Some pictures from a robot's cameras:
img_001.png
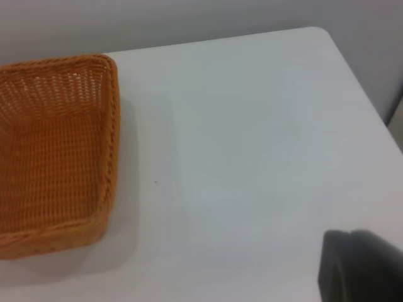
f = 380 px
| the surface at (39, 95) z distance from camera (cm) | 58.1 |
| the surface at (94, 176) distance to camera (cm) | 53.2 |
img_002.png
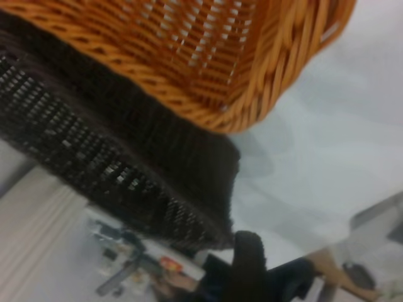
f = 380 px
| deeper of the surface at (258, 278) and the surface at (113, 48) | surface at (113, 48) |
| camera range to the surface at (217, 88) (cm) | 20.9 |
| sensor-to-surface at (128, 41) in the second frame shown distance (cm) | 22.0 |
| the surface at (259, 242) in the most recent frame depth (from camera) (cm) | 11.6 |
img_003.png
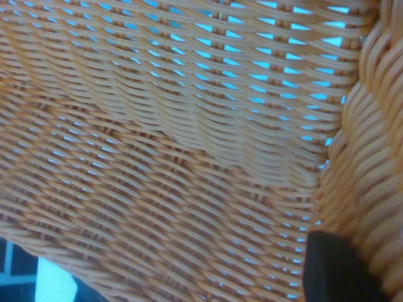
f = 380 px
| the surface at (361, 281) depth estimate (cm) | 9.2 |
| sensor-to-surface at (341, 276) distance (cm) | 9.3 |
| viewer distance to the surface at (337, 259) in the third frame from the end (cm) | 10.9 |
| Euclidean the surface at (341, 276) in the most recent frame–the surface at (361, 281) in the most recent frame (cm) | 0.5 |
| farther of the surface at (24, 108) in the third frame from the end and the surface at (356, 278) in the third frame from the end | surface at (24, 108) in the third frame from the end |
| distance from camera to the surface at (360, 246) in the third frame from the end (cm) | 11.1 |
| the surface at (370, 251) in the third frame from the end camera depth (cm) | 10.8 |
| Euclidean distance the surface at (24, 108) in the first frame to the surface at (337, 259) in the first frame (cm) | 57.2 |
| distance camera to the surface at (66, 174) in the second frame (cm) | 44.9 |
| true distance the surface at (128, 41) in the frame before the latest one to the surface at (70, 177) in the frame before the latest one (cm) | 27.1 |
